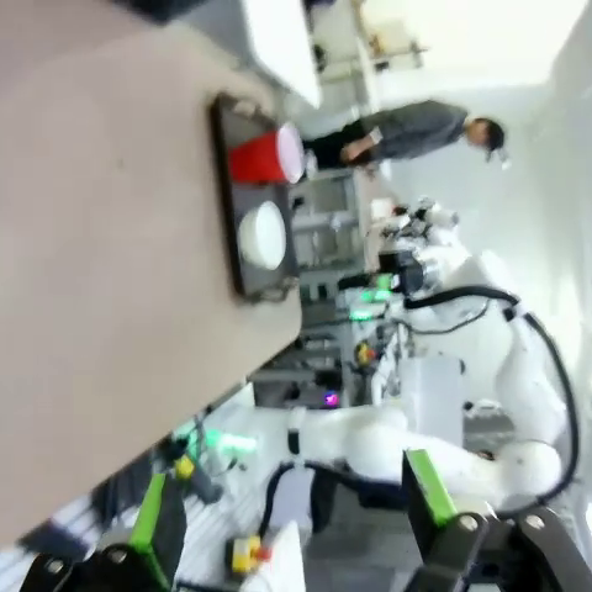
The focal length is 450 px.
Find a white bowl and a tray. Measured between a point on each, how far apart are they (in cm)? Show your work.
White bowl: at (260, 233), depth ≈ 74.9 cm
Tray: at (238, 120), depth ≈ 81.0 cm
Gap across the image ≈ 23.8 cm
Depth gap = 81.0 − 74.9 = 6.1 cm
Total distance = √(gap across the image² + depth gap²) = √(23.8² + 6.1²) = 24.6 cm
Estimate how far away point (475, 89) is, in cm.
426.2
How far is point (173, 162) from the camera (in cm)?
61.0
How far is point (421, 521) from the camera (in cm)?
10.6
